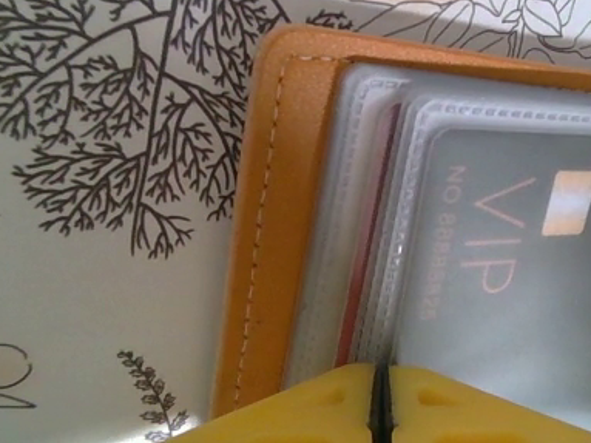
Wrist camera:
the grey credit card at pixel (550, 264) left/right from fingers = 2.7 centimetres to the right
end effector approach offset of the grey credit card at pixel (550, 264) = 1.1 centimetres
